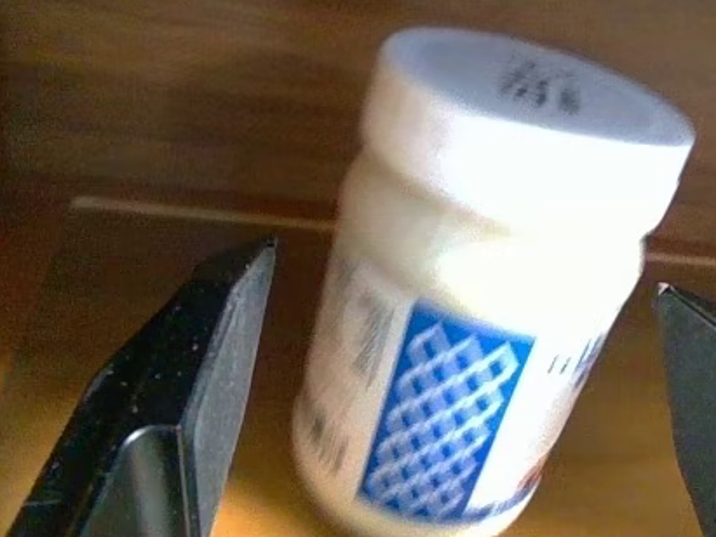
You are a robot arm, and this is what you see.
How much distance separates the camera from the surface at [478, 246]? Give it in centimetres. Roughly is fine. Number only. 11
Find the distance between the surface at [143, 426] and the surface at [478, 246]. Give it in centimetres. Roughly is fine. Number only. 6
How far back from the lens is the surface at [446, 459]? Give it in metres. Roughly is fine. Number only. 0.12
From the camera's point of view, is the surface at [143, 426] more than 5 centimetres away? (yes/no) Yes
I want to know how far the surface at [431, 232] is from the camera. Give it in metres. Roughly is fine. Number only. 0.11
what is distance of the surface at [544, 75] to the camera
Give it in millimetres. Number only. 133
